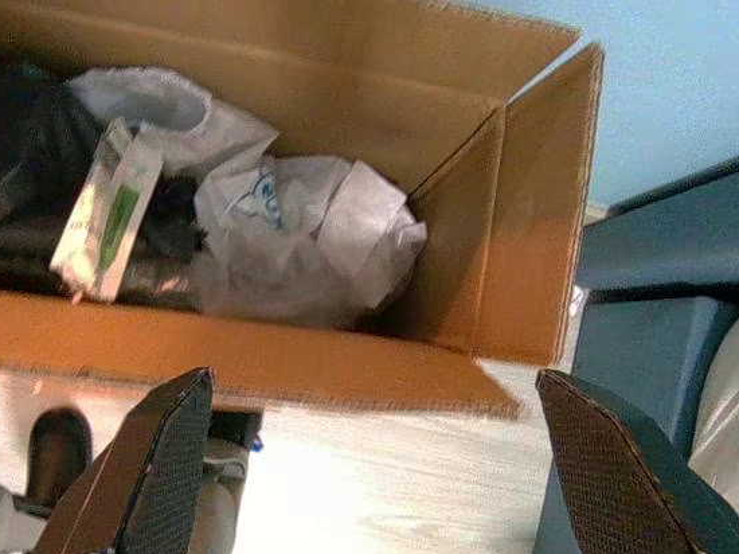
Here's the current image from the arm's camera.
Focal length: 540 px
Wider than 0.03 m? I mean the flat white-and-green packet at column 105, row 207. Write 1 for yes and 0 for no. 1
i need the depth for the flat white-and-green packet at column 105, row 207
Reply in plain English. Looking through the camera, the flat white-and-green packet at column 105, row 207 is about 378 mm away.
